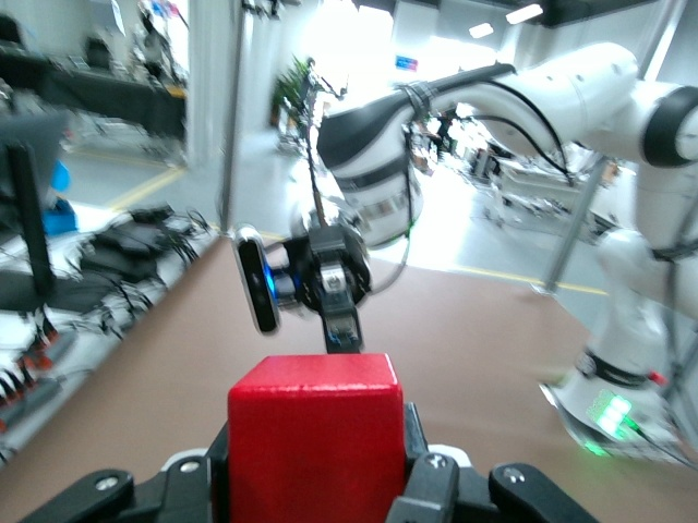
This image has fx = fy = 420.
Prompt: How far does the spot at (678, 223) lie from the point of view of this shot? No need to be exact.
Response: 64 cm

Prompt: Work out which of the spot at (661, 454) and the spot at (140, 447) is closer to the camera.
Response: The spot at (140, 447)

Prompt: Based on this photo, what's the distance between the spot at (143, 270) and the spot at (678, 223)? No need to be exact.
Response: 113 cm

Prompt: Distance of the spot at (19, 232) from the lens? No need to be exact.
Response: 98 cm

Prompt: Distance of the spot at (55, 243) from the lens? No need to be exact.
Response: 119 cm

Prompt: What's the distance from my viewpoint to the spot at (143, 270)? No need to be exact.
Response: 109 cm

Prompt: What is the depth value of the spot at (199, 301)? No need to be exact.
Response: 105 cm

